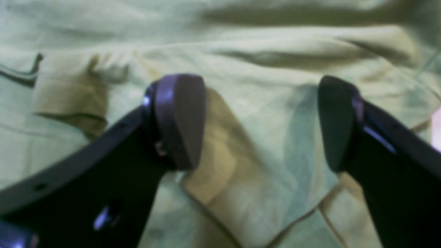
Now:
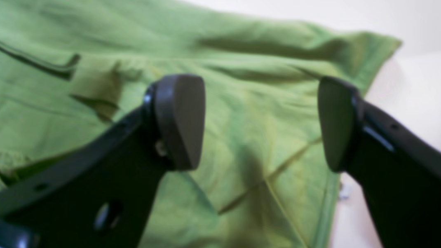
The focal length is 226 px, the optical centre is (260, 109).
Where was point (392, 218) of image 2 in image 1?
on the gripper
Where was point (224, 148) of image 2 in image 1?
hidden
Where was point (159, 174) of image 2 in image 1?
on the gripper
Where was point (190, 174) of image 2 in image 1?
hidden
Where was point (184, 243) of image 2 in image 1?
out of view
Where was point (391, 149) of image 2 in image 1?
on the gripper
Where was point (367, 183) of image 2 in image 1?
on the gripper
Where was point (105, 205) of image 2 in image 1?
on the gripper
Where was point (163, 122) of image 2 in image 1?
on the gripper
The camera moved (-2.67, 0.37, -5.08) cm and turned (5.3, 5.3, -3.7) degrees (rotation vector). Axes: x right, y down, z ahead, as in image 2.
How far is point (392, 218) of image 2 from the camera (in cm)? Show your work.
Same point in image 1: it moves with the camera, so can't triangulate
Estimated depth ≈ 6.6 cm
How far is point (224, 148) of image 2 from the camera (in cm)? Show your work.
Same point in image 1: hidden, so can't triangulate
Estimated depth ≈ 17.6 cm
